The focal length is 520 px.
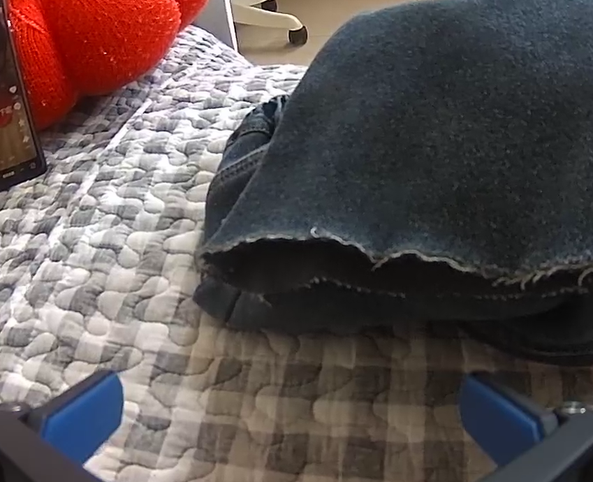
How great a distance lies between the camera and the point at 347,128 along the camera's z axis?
0.609 feet

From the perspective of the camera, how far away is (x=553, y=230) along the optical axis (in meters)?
0.138

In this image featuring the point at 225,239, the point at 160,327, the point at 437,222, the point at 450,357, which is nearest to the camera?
the point at 437,222

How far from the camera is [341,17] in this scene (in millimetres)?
1535

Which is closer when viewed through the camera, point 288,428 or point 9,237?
point 288,428

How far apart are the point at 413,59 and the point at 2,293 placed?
0.894 ft

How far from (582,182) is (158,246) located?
233mm

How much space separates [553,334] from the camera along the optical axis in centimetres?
17.3

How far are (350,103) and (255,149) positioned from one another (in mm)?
112

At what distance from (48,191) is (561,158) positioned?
1.152 ft

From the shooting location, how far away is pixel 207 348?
0.245m

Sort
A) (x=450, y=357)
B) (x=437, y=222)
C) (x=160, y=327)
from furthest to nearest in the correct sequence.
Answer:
(x=160, y=327), (x=450, y=357), (x=437, y=222)

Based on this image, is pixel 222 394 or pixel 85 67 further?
pixel 85 67

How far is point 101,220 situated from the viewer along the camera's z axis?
322mm

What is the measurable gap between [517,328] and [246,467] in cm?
12.3

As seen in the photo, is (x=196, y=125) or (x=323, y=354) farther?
(x=196, y=125)

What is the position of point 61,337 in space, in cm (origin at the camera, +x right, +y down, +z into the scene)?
(-12.5, 5.1, 25.6)

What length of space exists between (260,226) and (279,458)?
9.6cm

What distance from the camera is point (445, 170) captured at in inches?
6.34

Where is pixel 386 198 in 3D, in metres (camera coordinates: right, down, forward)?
(0.029, -0.014, 0.168)

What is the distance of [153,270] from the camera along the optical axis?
287 millimetres

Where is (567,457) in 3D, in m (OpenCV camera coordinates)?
(0.047, 0.037, 0.076)

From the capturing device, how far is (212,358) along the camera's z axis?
24.1 centimetres
